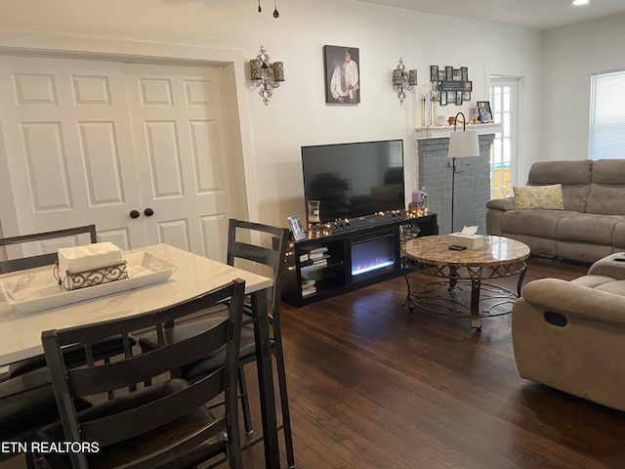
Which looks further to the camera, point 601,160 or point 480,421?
point 601,160

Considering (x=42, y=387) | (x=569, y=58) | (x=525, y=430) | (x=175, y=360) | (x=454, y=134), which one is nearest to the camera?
(x=175, y=360)

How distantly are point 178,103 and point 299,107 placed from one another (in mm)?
1092

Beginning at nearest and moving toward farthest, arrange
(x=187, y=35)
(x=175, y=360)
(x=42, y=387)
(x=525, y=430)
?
(x=175, y=360) → (x=42, y=387) → (x=525, y=430) → (x=187, y=35)

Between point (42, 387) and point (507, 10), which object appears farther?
point (507, 10)

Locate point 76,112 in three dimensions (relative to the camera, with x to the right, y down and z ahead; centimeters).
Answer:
(-165, -85, 323)

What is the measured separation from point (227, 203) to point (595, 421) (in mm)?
3015

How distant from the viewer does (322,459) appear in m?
1.97

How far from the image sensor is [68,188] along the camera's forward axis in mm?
3270

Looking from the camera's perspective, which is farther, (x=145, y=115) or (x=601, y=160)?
(x=601, y=160)

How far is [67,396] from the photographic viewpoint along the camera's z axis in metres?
1.00

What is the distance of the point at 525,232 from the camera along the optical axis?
4902 millimetres

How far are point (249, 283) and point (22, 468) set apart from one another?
1.41 metres

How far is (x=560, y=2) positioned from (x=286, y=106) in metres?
3.46

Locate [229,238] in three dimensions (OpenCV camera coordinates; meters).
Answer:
(-0.38, 0.02, 2.14)

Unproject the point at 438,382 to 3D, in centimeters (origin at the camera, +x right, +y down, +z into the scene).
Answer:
(69, 81, 254)

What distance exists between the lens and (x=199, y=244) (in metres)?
3.89

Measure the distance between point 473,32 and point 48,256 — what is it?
5432 mm

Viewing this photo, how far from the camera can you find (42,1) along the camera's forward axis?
117 inches

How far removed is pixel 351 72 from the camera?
178 inches

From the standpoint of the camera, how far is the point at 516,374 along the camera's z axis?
8.47 ft

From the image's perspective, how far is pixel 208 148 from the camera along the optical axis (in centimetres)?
390

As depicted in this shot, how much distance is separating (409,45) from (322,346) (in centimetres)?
352
